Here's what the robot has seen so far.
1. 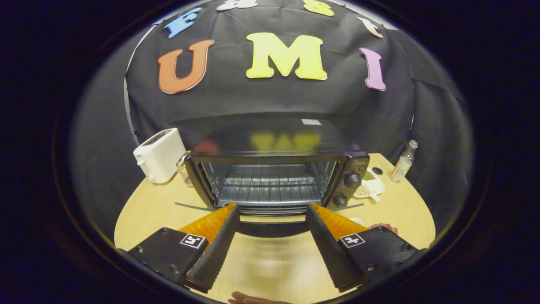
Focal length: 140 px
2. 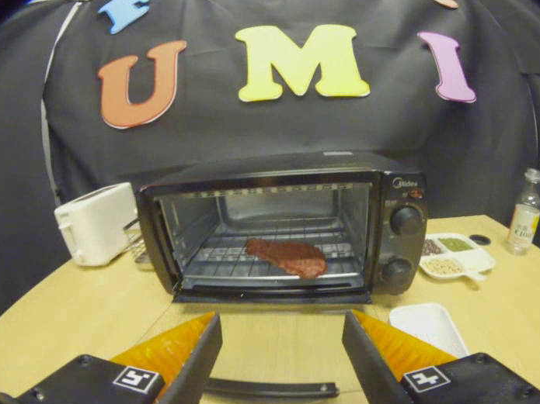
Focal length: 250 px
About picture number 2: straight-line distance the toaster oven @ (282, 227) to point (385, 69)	582 mm
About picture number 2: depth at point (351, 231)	366 mm
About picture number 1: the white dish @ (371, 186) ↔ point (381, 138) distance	480 mm
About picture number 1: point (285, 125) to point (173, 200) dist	435 mm
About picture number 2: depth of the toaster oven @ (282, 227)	488 mm
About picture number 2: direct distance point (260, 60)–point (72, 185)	797 mm
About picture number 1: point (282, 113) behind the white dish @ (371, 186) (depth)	196 mm
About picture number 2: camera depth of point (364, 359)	89 mm
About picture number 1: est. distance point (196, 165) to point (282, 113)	446 mm
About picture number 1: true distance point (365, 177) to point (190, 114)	787 mm
